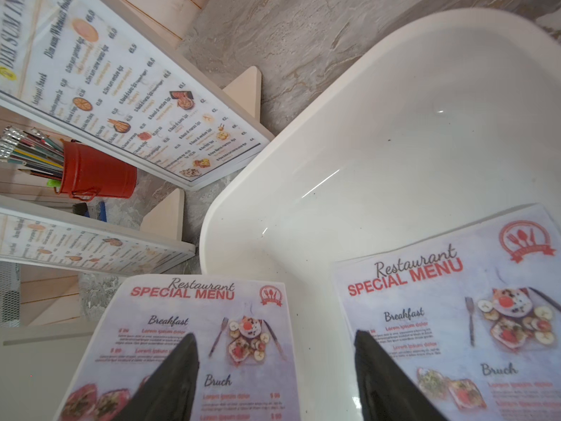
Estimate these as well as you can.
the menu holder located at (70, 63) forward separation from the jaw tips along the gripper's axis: 148 millimetres.
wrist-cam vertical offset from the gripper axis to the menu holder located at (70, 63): 101 millimetres up.
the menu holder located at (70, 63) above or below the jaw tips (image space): Above.
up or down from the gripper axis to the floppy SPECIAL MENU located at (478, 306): Down.
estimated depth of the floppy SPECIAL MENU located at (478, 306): 154 millimetres.
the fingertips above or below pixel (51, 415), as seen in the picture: Above.
